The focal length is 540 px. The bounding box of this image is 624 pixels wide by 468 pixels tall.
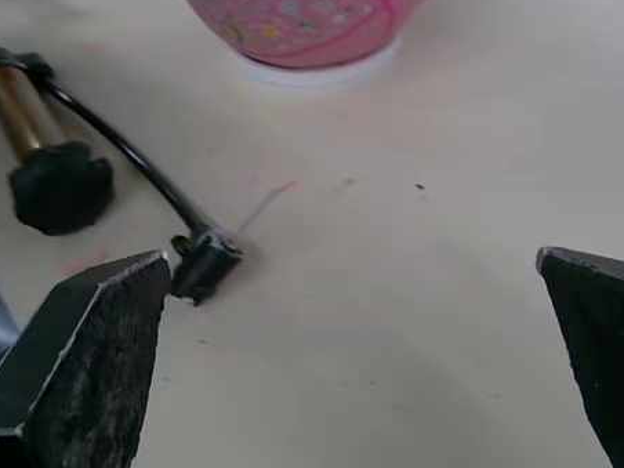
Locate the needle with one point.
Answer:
(260, 207)

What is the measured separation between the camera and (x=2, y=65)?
0.327m

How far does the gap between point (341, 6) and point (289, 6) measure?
2.6 centimetres

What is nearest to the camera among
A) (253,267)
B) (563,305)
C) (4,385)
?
(4,385)

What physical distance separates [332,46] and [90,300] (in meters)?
0.252

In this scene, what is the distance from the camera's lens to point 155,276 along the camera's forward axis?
3.74 inches

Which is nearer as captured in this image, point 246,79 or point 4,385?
point 4,385

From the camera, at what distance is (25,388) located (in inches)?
2.30

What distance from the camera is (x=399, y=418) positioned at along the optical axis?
17.6 cm

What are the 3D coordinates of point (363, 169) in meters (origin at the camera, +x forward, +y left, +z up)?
(0.279, -0.026, 0.033)

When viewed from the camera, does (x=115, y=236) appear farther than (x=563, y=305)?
Yes

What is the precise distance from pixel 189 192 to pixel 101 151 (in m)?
0.069

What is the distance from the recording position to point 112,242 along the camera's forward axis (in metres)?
0.261

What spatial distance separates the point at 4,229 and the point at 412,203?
20.6 cm

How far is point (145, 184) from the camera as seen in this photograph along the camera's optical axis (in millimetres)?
284

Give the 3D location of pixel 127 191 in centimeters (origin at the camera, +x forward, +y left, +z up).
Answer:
(28.3, 9.6, 2.2)

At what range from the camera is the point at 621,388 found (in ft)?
0.253

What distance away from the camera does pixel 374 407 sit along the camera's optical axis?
0.603 feet
